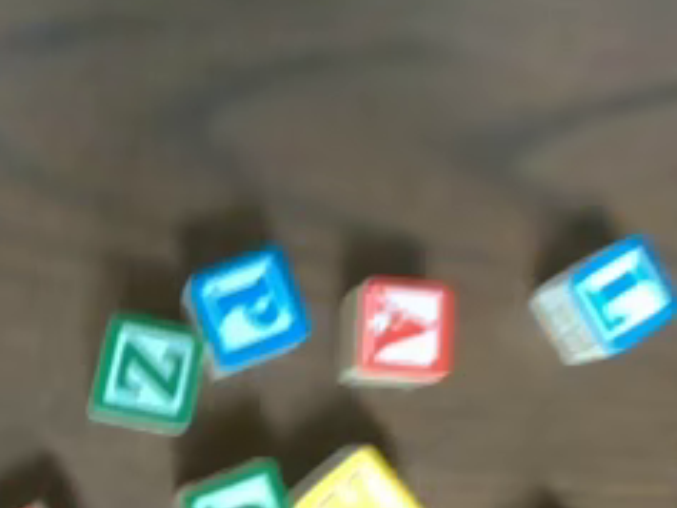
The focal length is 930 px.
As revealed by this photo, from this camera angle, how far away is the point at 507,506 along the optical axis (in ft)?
1.050

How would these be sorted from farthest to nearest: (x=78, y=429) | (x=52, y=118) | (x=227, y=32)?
1. (x=227, y=32)
2. (x=52, y=118)
3. (x=78, y=429)

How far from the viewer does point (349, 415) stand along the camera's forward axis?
31.5cm

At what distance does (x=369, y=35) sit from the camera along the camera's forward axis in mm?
347

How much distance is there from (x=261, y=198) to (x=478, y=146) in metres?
0.083

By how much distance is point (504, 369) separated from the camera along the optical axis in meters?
0.331

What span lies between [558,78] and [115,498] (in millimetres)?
222

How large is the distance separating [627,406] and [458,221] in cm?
9.2

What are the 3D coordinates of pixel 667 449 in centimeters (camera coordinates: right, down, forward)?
(12.0, 7.2, 33.8)

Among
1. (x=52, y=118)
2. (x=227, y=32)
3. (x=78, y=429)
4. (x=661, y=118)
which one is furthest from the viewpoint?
(x=661, y=118)

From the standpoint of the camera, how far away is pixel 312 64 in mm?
340

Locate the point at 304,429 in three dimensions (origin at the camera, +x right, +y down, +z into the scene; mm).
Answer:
(-12, 60, 310)

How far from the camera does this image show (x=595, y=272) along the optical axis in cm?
31.3

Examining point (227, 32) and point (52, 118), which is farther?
point (227, 32)

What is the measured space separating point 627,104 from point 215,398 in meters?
0.193

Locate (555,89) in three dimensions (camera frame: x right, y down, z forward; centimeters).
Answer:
(8.1, -6.1, 35.9)

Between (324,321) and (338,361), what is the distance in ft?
0.048

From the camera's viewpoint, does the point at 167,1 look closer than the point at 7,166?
No

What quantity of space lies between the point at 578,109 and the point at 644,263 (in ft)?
0.238

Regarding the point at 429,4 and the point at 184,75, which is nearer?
the point at 184,75

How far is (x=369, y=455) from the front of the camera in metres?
0.283

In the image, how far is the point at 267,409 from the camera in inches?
12.16

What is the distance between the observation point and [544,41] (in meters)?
0.363
